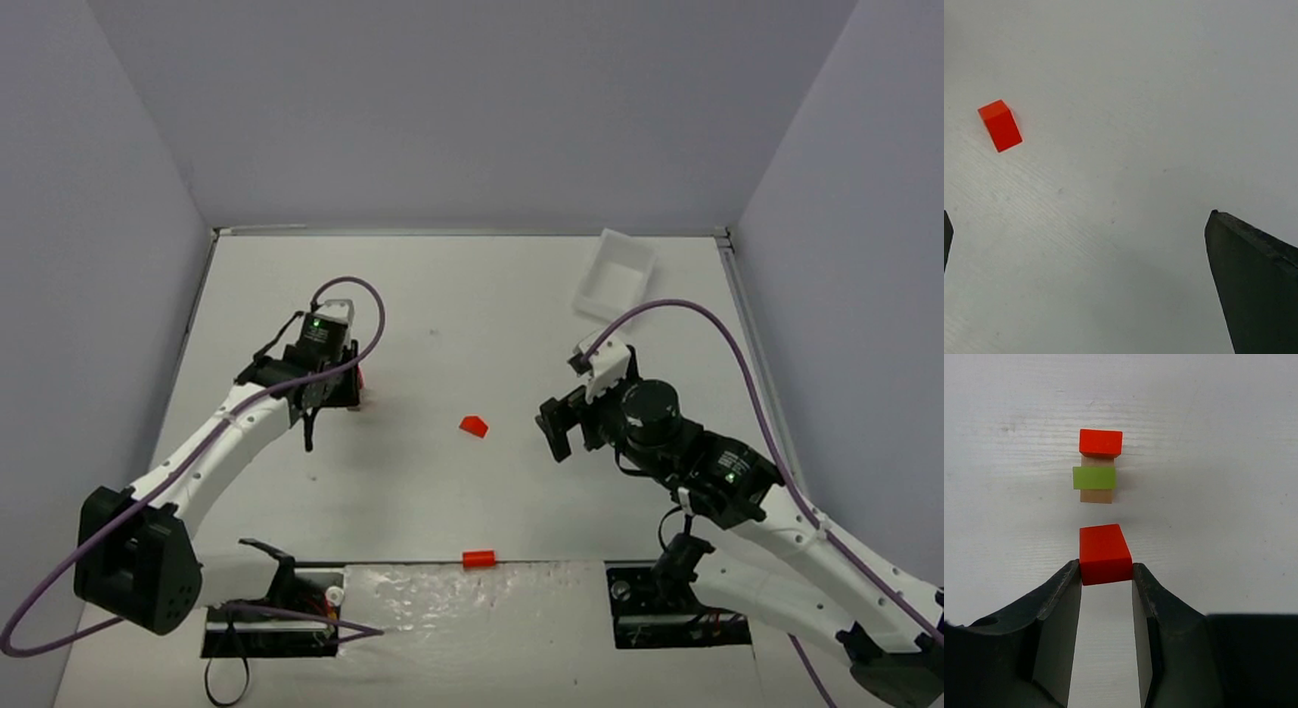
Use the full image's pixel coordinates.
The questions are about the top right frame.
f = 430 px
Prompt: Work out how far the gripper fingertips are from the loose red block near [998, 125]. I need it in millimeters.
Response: 250 mm.

